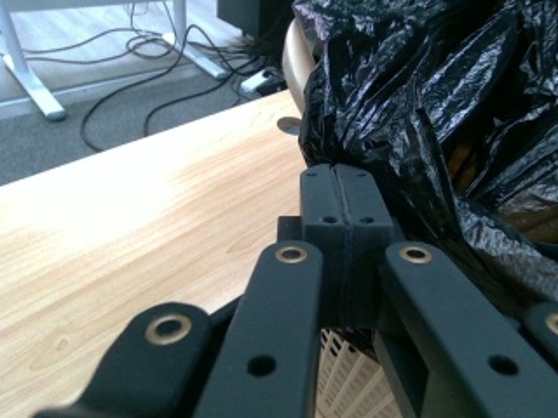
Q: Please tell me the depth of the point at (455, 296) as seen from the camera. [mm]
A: 63 mm.
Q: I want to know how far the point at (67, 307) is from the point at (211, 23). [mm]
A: 2250 mm.
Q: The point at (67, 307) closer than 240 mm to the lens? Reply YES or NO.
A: NO.
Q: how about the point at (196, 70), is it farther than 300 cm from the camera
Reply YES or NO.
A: NO.
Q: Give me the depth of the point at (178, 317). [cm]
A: 6.4 cm.
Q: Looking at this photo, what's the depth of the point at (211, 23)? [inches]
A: 88.2 in.
